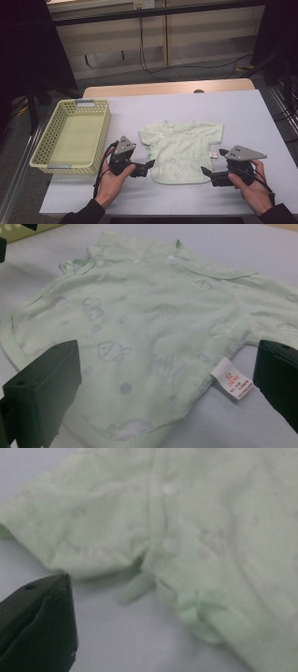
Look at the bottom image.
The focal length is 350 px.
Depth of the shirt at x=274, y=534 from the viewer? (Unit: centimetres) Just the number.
18.5
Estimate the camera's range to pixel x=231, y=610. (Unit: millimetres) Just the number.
156
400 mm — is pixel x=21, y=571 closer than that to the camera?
yes
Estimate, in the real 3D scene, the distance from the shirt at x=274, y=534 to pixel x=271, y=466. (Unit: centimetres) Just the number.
6.2
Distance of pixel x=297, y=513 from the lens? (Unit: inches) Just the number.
7.7
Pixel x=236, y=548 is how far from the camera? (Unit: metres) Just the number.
0.180
